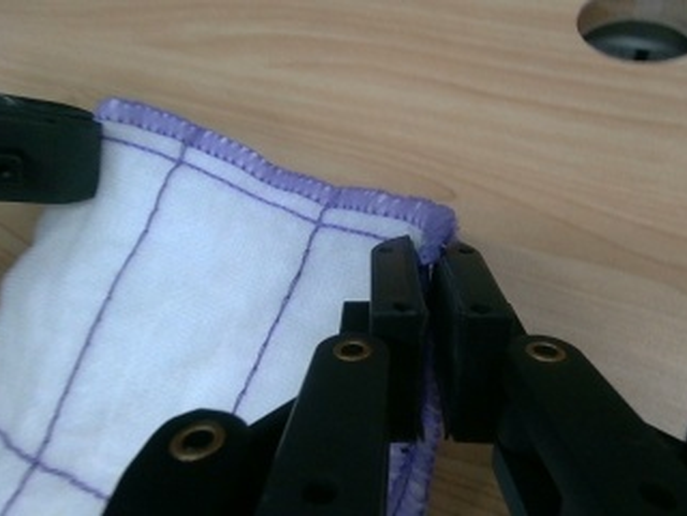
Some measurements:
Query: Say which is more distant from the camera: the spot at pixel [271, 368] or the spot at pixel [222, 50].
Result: spot at pixel [222, 50]
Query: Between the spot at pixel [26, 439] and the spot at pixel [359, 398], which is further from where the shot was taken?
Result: spot at pixel [26, 439]
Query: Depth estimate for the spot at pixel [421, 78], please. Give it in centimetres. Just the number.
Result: 18.9
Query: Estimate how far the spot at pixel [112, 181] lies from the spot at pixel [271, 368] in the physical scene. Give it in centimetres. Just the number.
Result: 6.6
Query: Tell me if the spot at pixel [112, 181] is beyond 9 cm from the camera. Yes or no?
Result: yes
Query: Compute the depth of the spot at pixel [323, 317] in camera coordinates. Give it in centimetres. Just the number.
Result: 11.6
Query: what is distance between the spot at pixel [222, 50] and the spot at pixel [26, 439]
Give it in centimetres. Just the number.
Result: 18.6
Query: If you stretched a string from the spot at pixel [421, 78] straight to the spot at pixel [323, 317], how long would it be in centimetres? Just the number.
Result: 12.1
